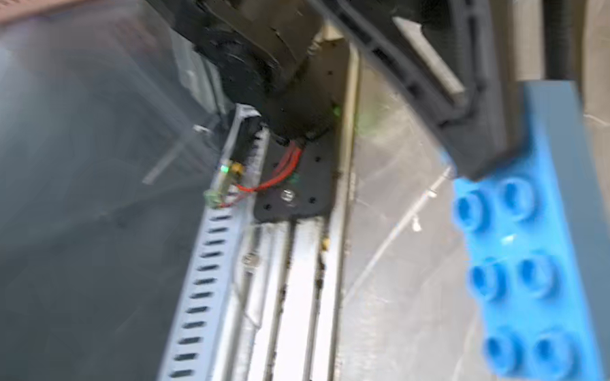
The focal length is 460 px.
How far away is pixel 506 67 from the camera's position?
0.089 metres

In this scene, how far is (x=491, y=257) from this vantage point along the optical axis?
10.5cm

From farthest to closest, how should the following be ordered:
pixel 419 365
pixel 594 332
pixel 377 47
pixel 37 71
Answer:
pixel 37 71 > pixel 419 365 > pixel 377 47 > pixel 594 332

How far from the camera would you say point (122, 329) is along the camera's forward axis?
0.444 meters

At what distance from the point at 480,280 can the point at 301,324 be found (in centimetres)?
27.9

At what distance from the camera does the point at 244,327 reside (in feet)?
1.286

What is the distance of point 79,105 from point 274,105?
0.331 metres

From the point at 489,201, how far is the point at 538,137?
1.9 cm

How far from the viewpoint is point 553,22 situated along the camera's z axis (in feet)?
0.331

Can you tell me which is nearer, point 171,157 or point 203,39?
point 203,39

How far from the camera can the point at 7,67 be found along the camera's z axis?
755 mm

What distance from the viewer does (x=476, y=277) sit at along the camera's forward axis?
10.7 cm

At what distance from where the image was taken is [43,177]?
0.596 meters

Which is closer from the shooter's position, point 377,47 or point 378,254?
point 377,47

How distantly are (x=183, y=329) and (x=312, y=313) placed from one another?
0.345 feet

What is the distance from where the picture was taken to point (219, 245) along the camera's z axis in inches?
17.53

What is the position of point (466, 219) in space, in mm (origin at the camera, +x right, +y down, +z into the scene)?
(40, 7, 110)

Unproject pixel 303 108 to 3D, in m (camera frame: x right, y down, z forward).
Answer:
(0.002, -0.067, 0.418)

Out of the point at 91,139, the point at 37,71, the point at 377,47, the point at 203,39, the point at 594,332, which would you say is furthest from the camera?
the point at 37,71

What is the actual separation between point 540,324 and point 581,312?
0.011 metres

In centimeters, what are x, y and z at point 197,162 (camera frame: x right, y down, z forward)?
(-9.8, -2.8, 51.5)

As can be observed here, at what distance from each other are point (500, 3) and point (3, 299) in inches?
21.03
